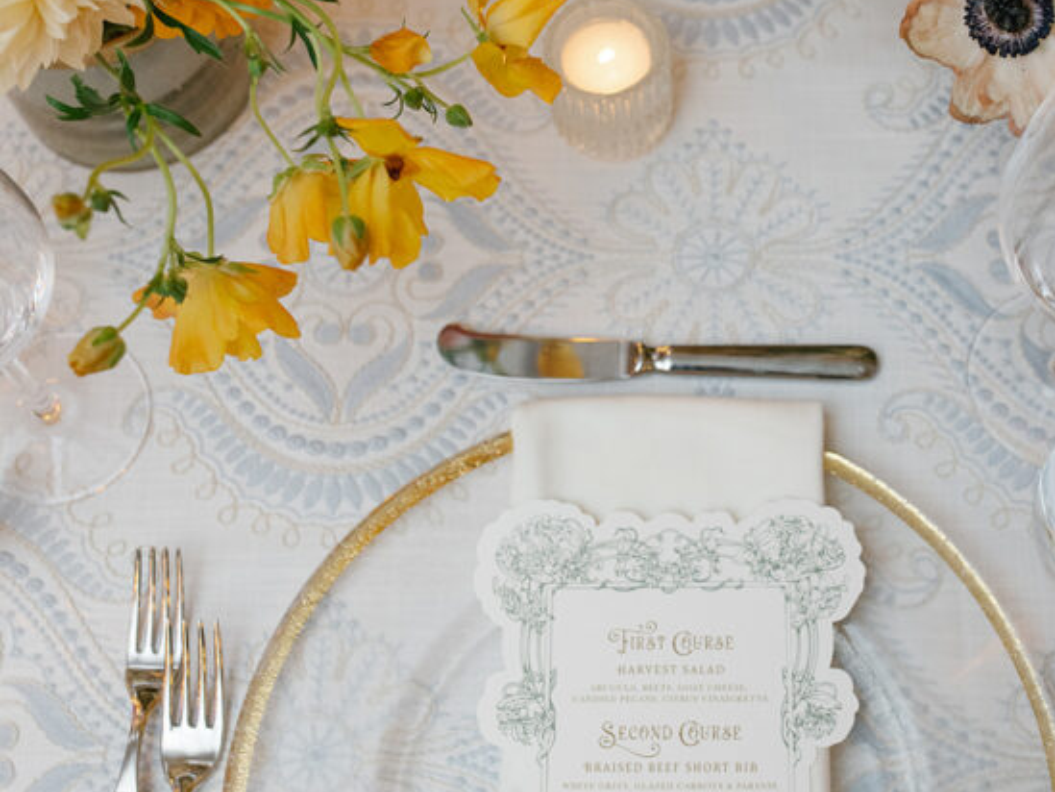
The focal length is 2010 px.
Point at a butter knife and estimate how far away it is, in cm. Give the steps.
Pixel: (642, 358)
Opposite edges: (441, 352), (879, 366)
Apparent span = sqrt((879 - 441)**2 + (366 - 352)**2) = 438 px
Real span ~ 18.2 cm
Distance from the camera = focal length * real span / apparent span = 2010 * 18.2 / 438 = 83.5 cm
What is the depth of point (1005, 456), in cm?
82.9
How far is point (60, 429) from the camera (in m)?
0.842
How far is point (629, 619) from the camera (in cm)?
78.4
